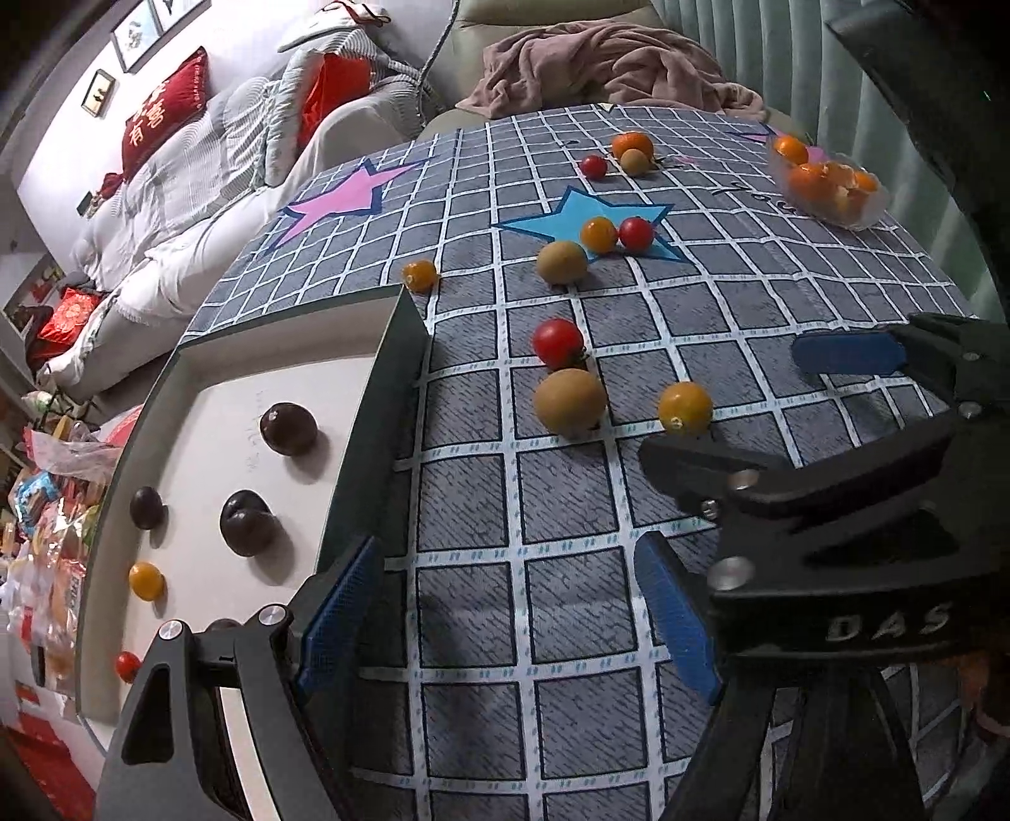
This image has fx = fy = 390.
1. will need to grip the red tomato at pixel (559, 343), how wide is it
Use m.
approximately 0.022 m
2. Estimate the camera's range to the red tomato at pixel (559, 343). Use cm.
approximately 15.9 cm
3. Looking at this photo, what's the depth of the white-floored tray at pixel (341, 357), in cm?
approximately 20.1 cm
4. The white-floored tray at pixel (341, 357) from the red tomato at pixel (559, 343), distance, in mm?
approximately 122 mm
